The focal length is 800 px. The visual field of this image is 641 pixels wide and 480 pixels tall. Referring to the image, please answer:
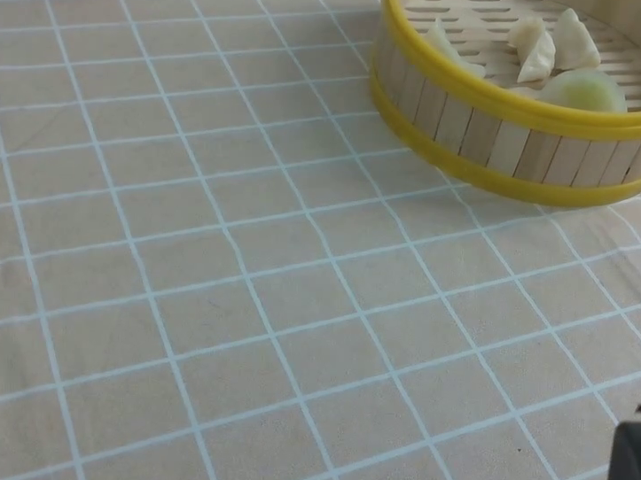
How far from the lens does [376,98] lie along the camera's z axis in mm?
538

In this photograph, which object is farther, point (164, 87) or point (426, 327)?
point (164, 87)

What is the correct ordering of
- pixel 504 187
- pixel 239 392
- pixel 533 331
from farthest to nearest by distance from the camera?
pixel 504 187 → pixel 533 331 → pixel 239 392

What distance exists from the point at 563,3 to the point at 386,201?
24.3 cm

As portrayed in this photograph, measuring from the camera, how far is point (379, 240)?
17.81 inches

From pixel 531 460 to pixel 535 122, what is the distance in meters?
0.198

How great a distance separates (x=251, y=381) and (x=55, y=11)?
12.56 inches

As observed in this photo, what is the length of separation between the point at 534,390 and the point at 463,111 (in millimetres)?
174

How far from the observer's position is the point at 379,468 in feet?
1.143

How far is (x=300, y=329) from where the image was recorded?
0.398m

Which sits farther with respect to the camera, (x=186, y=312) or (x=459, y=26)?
(x=459, y=26)

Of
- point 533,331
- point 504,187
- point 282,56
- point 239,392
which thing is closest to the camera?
point 239,392

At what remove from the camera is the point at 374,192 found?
18.97 inches

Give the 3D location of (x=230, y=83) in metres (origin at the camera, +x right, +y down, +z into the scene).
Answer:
(-0.058, -0.101, 0.535)

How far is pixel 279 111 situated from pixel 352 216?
10.2cm

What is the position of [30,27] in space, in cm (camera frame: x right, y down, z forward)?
(-18.4, -13.6, 54.2)

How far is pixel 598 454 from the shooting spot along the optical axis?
37.1 centimetres

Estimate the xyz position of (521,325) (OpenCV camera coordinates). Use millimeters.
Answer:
(108, 46, 423)

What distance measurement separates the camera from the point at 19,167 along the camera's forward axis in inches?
17.64

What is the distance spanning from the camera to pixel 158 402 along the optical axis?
1.168ft

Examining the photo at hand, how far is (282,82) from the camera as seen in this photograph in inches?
21.50

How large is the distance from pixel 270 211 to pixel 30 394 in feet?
0.537
